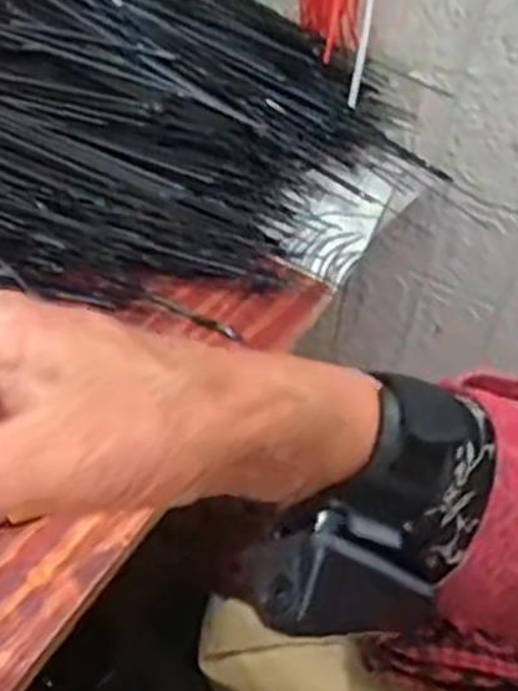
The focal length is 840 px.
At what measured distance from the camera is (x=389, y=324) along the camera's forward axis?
0.915 metres

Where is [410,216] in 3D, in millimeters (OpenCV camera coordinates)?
(143, -124, 804)

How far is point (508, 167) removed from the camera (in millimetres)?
724

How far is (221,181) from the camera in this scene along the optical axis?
23.70 inches

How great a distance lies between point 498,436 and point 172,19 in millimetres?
496

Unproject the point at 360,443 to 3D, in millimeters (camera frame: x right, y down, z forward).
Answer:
(31, 30, 268)

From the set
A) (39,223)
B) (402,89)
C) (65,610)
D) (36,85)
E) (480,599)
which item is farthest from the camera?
(402,89)

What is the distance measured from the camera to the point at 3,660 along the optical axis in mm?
402

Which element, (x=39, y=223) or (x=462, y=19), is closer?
(x=39, y=223)

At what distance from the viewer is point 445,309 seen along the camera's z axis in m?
0.865

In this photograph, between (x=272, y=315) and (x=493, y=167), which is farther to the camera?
(x=493, y=167)

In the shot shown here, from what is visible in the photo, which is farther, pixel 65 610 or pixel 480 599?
pixel 65 610

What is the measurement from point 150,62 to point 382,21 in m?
0.201

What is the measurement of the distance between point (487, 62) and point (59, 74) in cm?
34.3

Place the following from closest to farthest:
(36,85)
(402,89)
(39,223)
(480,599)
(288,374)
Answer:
1. (288,374)
2. (480,599)
3. (39,223)
4. (36,85)
5. (402,89)

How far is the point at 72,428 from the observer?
0.207m

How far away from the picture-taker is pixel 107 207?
0.582m

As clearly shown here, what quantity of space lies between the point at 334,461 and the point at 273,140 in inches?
16.55

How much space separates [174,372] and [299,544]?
7.6cm

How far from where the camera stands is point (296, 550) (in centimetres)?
26.7

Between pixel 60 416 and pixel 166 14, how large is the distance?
1.792 ft

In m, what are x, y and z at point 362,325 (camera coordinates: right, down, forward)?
(0.113, -0.023, 0.932)

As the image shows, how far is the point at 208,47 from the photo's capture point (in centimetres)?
66.0
